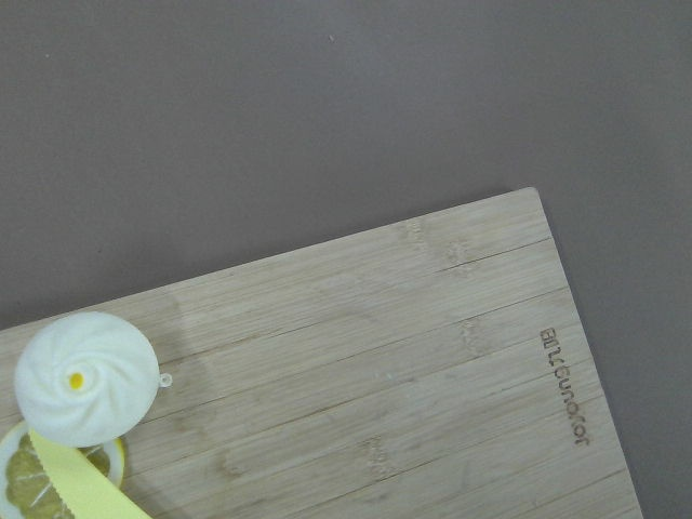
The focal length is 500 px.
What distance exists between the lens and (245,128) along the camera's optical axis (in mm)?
290

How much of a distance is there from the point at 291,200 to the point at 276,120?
4.8 cm

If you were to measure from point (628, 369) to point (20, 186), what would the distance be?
0.373 m

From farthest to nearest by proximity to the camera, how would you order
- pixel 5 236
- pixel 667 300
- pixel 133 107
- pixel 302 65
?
pixel 667 300, pixel 302 65, pixel 133 107, pixel 5 236

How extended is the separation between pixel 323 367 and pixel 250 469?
63 millimetres

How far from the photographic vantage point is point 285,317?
267mm

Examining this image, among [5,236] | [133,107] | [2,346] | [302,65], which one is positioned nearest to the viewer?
[2,346]

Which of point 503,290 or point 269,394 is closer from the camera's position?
point 269,394

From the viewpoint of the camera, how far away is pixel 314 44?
305mm

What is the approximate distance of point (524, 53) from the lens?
0.333 m

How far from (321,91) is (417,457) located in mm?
217

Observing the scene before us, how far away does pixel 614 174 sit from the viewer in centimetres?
33.6

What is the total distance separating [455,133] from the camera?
0.316m

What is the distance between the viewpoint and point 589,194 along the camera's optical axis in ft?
1.086

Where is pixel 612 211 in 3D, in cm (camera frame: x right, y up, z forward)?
(17.6, 3.4, 33.3)

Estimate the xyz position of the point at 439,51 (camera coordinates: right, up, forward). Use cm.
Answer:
(5.9, 13.5, 32.1)

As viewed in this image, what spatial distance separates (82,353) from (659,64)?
15.89 inches

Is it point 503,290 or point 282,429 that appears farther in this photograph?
point 503,290

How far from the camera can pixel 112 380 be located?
21.2 cm

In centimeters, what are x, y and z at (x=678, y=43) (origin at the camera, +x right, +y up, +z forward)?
(23.9, 15.8, 36.0)

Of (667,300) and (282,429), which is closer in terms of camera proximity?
(282,429)

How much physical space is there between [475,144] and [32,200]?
0.255 meters

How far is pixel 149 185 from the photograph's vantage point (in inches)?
10.86
